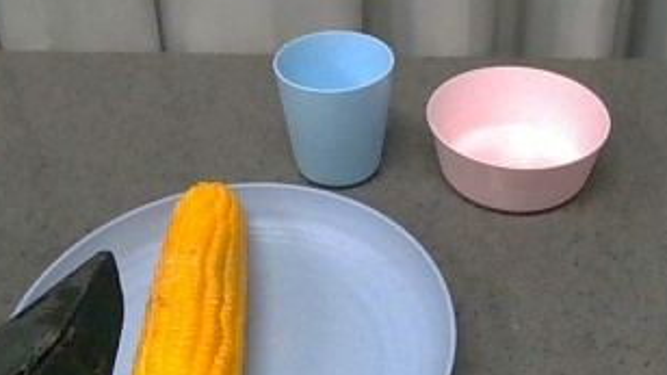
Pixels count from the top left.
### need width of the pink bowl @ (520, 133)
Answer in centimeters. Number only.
11.3

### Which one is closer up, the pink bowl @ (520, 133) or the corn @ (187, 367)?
corn

